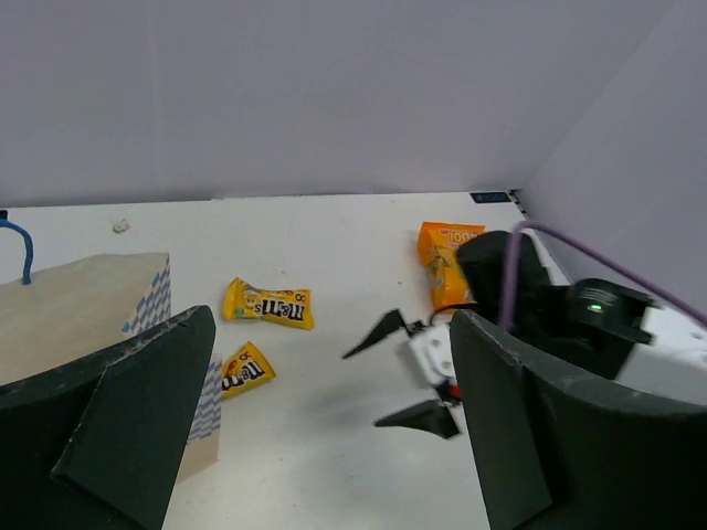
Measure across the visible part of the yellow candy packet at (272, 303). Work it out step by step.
Physical size ~ 12.7 cm
Edges: (225, 297), (309, 308)
Size in the image = sqrt((309 - 225)**2 + (308 - 297)**2) = 85 px
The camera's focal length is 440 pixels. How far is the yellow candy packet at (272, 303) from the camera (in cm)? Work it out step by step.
Distance = focal length * physical size / size in the image = 440 * 12.7 / 85 = 65.7 cm
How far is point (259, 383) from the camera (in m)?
0.584
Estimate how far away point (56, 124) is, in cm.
57.5
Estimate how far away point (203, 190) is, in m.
0.753
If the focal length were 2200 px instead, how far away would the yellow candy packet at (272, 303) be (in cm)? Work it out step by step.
Distance = focal length * physical size / size in the image = 2200 * 12.7 / 85 = 328.7 cm
